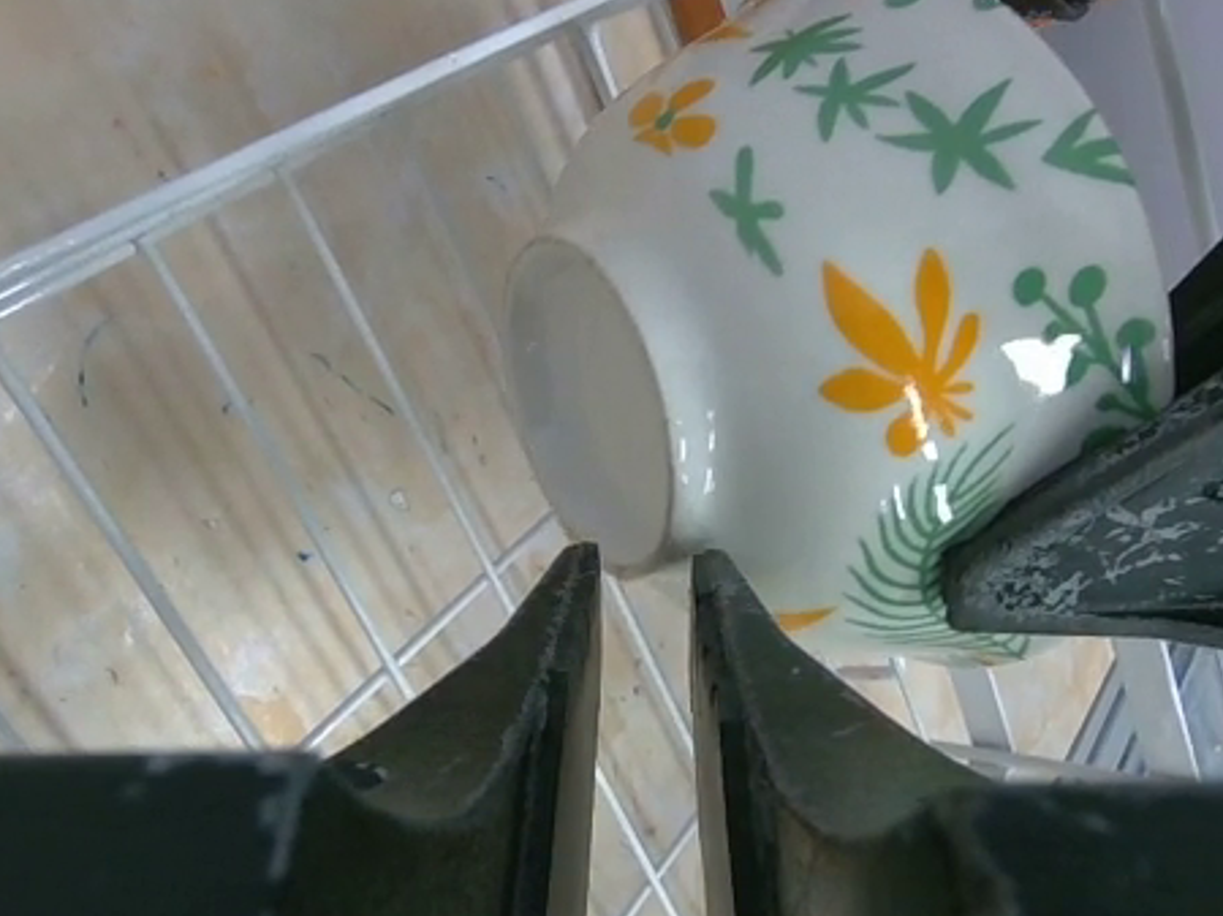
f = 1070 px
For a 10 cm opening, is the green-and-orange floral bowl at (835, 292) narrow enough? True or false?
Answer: true
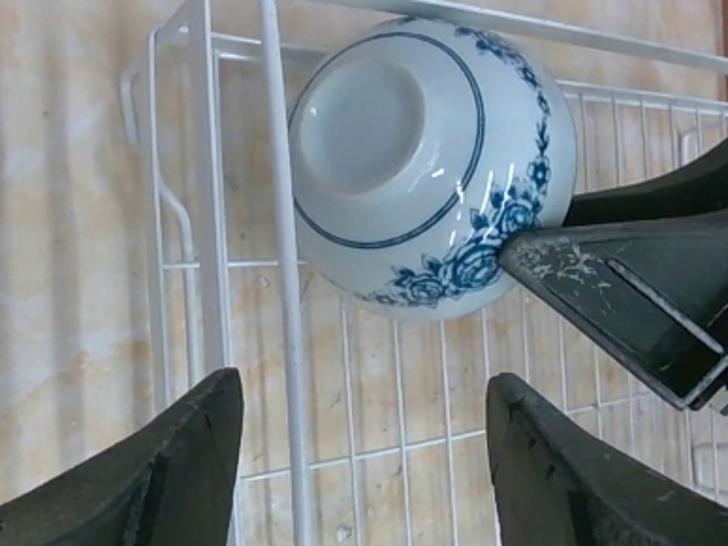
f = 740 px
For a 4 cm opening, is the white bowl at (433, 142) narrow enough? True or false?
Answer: false
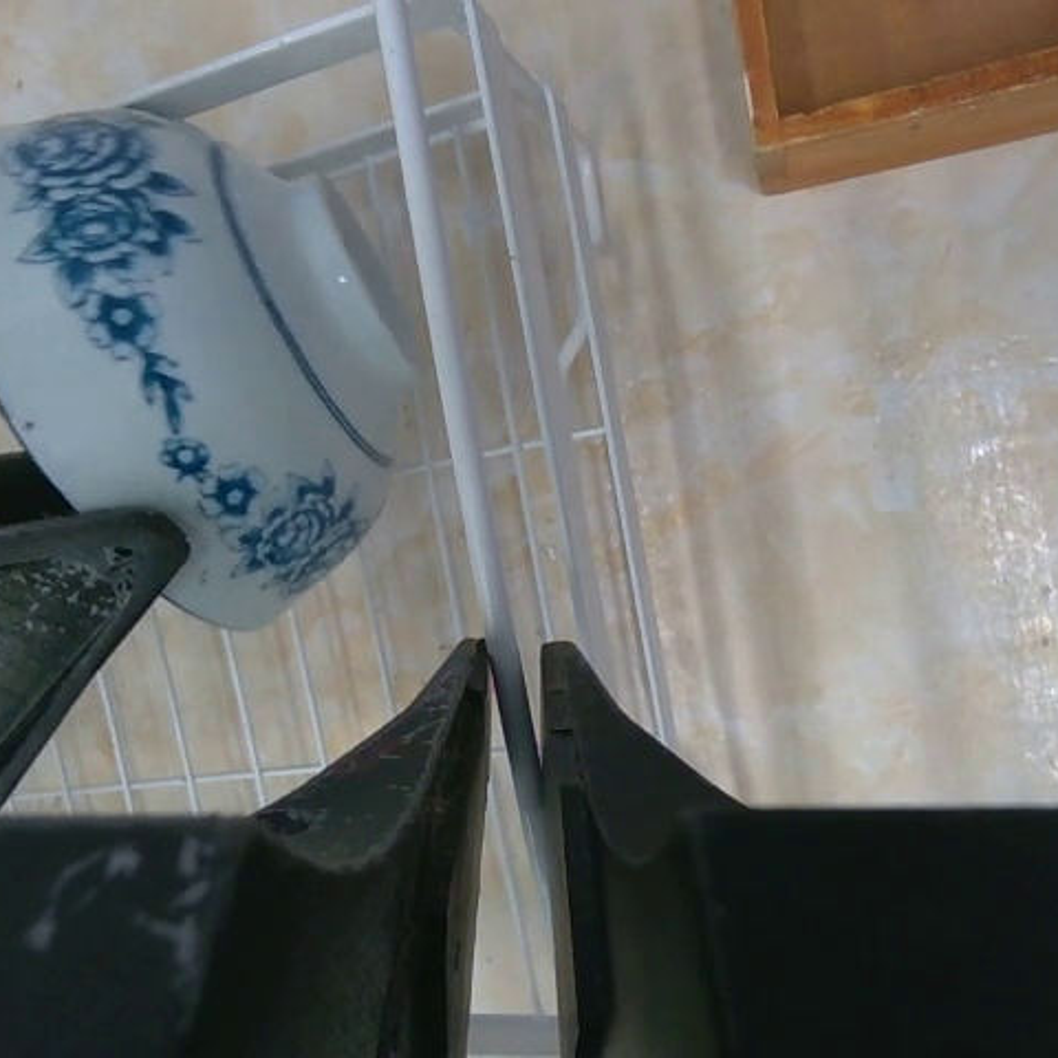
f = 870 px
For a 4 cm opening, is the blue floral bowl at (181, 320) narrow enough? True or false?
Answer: false
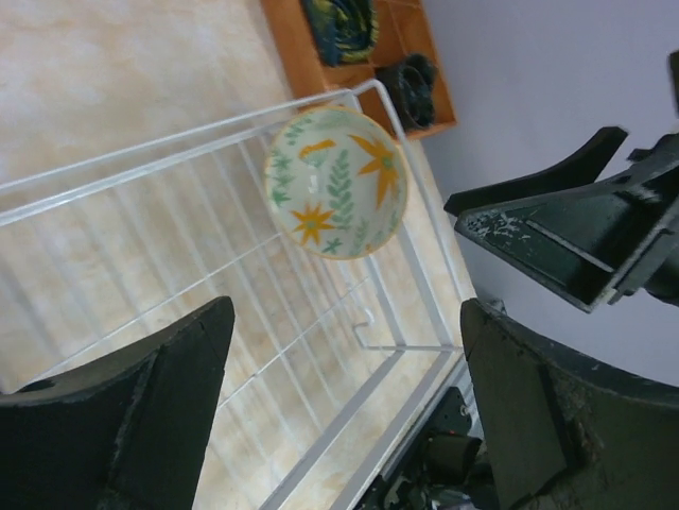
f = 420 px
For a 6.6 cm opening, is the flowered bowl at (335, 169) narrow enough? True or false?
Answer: false
